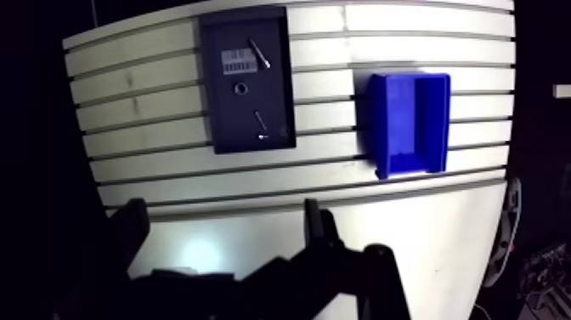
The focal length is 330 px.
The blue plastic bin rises 71 mm from the table.
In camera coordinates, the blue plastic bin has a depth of 497 mm.
